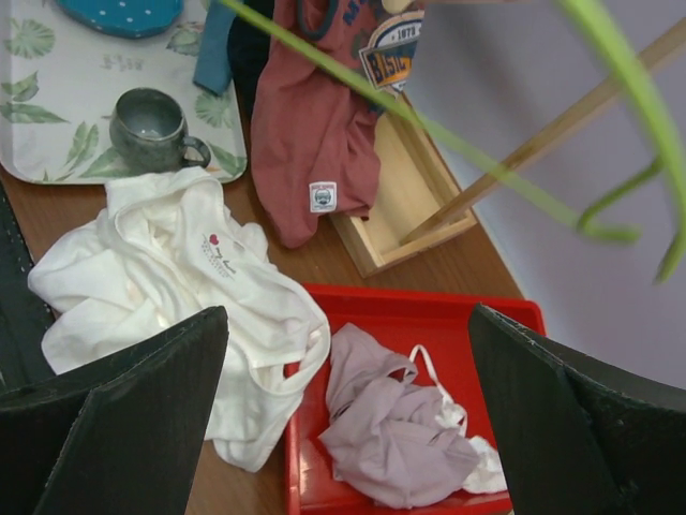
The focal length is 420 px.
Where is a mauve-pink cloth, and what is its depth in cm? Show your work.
Position in the image: (389, 447)
Edges: (327, 388), (465, 478)
Apparent size = √((465 - 327)² + (478 - 388)²) = 165 px
True size ≈ 22.0 cm
Distance = focal length × true size / apparent size = 420 × 22.0 / 165 = 56.0 cm
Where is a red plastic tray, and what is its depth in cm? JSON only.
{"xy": [403, 319], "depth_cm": 67.2}
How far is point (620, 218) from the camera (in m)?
0.661
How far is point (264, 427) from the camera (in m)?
0.470
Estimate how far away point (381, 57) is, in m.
0.641
